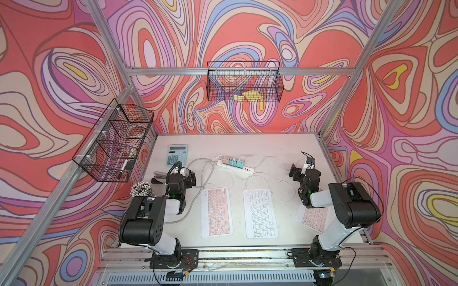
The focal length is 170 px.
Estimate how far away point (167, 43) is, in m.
0.834
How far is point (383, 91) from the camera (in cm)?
76.1
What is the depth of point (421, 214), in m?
0.614
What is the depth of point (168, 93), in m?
1.030
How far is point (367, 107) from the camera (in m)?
0.850
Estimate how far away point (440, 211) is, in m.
0.563
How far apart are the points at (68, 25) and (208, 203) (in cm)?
89.0
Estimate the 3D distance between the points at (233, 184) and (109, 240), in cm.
63.9
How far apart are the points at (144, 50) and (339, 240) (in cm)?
113.9
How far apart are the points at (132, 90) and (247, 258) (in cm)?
102.7
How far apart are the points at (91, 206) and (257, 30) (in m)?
1.042
